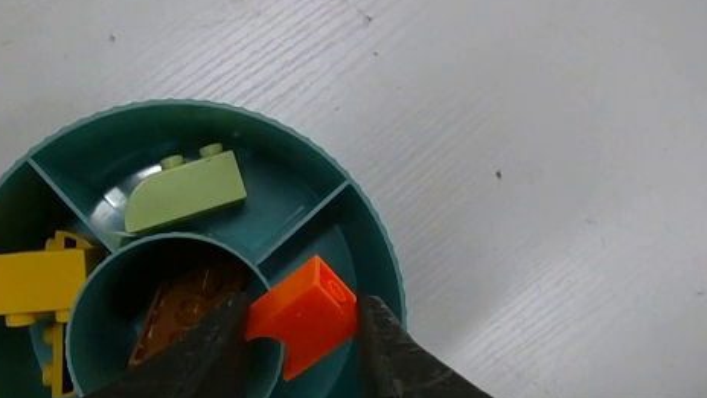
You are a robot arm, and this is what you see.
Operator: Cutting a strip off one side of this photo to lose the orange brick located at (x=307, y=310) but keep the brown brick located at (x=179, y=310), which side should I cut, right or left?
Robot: right
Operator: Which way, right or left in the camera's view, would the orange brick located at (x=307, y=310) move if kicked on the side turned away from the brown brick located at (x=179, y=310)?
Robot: left
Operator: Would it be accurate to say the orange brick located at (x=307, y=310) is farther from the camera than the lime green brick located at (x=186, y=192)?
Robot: no
